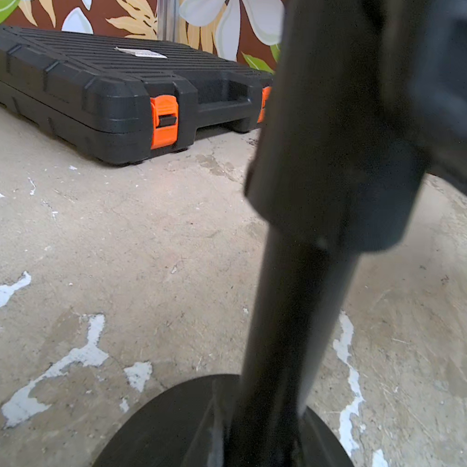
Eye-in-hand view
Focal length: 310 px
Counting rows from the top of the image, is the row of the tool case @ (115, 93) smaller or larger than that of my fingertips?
Smaller
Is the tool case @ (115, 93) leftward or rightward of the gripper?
Left
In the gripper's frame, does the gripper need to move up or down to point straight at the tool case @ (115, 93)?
Up
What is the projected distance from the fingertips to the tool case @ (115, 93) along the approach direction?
Approx. 25.0 centimeters
